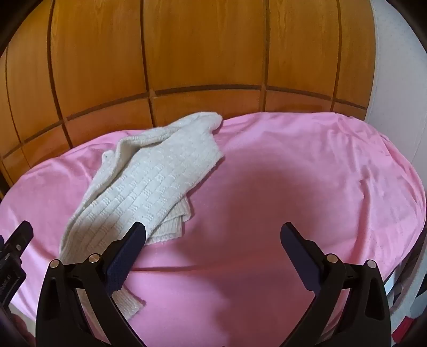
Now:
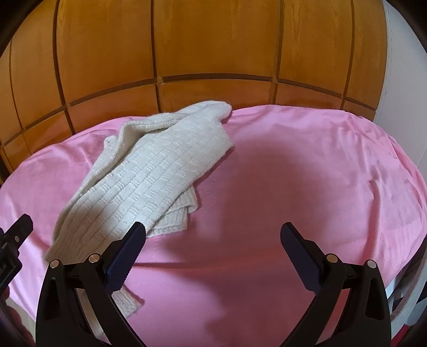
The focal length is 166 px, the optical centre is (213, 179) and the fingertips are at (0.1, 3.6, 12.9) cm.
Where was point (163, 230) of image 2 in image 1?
[160, 238]
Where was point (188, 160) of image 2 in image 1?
[181, 172]
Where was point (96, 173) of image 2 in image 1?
[97, 188]
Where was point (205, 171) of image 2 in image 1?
[197, 182]
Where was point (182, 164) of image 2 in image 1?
[175, 177]
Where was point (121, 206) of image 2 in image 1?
[122, 217]
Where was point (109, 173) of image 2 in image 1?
[109, 188]
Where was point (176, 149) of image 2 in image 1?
[170, 162]
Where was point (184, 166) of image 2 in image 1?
[177, 178]
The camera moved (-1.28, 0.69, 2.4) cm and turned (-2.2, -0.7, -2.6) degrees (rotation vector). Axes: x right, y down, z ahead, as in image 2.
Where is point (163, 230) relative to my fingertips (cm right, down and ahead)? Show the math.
Same point in image 1: (160, 238)
Lens distortion: small
With the camera's turn undone = (160, 238) rotated by (2.2, 0.7, 2.6) degrees = (160, 228)
Parallax in x = 160 - 163 = -3 px, too small to triangulate
Estimated depth ≈ 23.4 cm
Right of the camera ≈ -7.6 cm
Down from the camera ≈ 7.8 cm
From the fingertips = (right, down, depth) - fingertips = (-7.6, 7.8, 23.4) - (0.1, 3.6, 12.9) = (-7.7, 4.2, 10.5) cm
Between the fingers? no
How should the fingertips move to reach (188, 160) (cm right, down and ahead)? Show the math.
Same point in image 1: (181, 172)
Lens distortion: small
With the camera's turn undone = (181, 172) rotated by (2.2, 0.7, 2.6) degrees = (184, 164)
Parallax in x = 184 - 188 = -4 px, too small to triangulate
Estimated depth ≈ 31.4 cm
Right of the camera = (x - centre x) × depth / focal length = (188 - 213) × 31.4 / 166 = -4.7 cm
Down from the camera = (y - centre y) × depth / focal length = (160 - 179) × 31.4 / 166 = -3.6 cm
From the fingertips = (right, down, depth) - fingertips = (-4.7, -3.6, 31.4) - (0.1, 3.6, 12.9) = (-4.8, -7.2, 18.5) cm
Between the fingers? no
